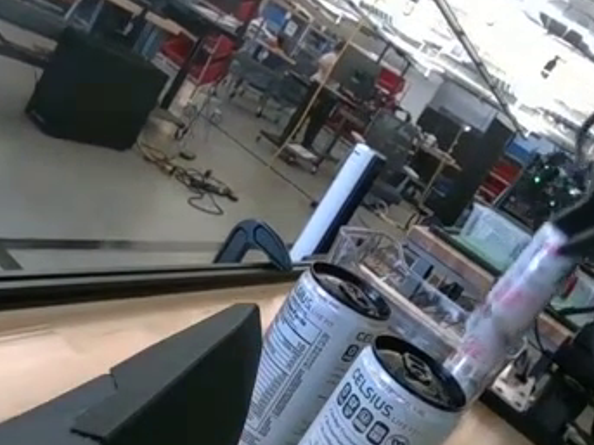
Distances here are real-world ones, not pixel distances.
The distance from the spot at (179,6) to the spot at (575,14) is 3.02 m.
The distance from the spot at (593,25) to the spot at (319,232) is 2.90 m.
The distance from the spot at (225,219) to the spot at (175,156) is 0.79 m.
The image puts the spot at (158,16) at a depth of 3.97 m.
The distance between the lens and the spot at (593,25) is 4.14 m.
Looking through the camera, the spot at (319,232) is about 3.16 m away.
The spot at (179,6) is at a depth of 4.11 m.
